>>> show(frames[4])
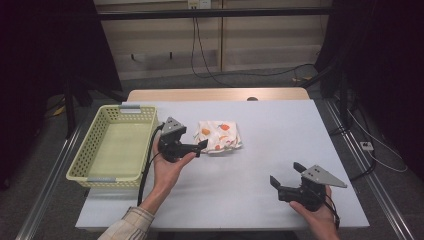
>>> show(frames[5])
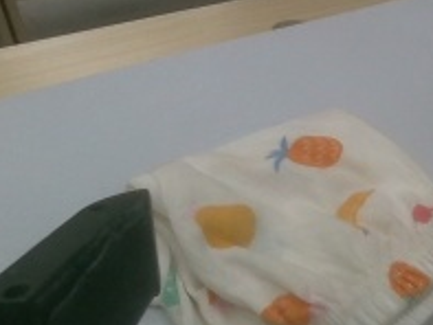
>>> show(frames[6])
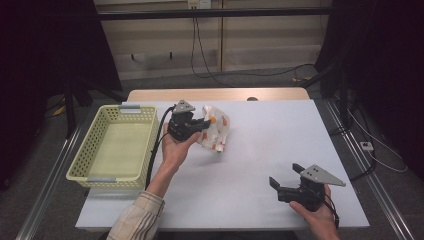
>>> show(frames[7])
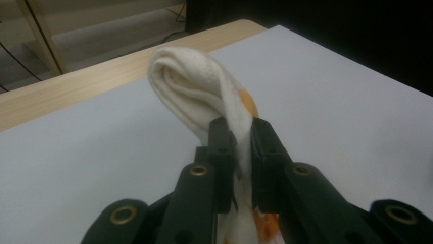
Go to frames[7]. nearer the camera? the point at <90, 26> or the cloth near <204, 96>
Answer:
the cloth near <204, 96>
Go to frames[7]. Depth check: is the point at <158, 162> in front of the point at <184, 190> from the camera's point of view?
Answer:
no
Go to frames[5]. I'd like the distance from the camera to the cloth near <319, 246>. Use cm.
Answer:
21.4cm
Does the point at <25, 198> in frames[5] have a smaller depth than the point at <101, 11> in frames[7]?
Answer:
yes
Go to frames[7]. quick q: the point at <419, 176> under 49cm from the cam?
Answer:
yes
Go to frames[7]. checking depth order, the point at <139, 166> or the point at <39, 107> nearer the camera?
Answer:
the point at <139, 166>
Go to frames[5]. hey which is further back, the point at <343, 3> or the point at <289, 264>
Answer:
the point at <343, 3>
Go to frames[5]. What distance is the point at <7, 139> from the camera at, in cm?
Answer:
30.1cm
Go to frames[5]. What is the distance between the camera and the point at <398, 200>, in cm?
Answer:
22.8cm
